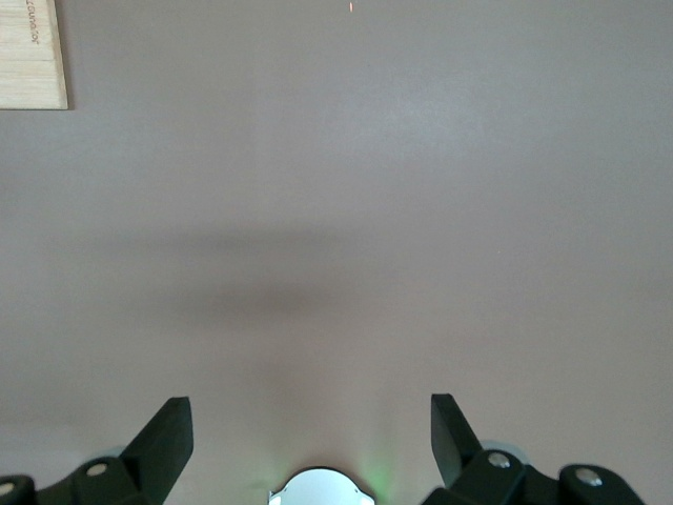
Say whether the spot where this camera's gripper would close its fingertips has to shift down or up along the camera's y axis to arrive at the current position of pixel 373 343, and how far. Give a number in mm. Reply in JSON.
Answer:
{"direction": "down", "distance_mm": 85}

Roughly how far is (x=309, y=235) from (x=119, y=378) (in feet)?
1.339

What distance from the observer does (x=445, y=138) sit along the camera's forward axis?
0.591 metres

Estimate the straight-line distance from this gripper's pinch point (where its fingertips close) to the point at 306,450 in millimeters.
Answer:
609

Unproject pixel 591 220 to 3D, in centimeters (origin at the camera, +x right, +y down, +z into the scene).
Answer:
(38.1, -5.1, 60.9)

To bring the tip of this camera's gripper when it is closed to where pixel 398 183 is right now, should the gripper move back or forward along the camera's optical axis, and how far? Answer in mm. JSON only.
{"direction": "forward", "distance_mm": 442}

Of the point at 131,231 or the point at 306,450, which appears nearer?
the point at 131,231

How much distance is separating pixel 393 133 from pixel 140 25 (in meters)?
0.391

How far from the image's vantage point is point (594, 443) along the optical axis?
26.93 inches

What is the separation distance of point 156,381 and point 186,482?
0.660 ft

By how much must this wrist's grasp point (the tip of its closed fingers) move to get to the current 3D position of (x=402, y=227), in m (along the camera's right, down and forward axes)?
(0.107, -0.100, 0.456)

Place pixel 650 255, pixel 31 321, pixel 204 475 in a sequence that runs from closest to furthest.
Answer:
1. pixel 650 255
2. pixel 31 321
3. pixel 204 475

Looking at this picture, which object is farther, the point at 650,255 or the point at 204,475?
the point at 204,475

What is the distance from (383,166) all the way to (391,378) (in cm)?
34.1

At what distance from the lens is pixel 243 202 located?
0.617 metres

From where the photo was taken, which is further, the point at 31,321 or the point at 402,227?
the point at 31,321

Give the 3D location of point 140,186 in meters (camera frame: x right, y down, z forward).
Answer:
(-0.302, -0.103, 0.616)

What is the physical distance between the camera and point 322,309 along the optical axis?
25.55 inches

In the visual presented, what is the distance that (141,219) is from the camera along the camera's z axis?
0.626 metres

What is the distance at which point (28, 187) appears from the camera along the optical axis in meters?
0.620

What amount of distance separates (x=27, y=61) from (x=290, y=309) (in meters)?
0.523

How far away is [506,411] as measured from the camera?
0.677 metres

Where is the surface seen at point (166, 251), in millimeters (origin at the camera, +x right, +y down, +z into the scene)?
(-270, -3, 635)

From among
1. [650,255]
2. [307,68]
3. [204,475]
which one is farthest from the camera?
[204,475]

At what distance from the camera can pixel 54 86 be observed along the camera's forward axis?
1.915 ft

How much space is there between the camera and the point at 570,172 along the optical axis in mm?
596

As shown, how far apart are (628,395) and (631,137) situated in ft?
1.355
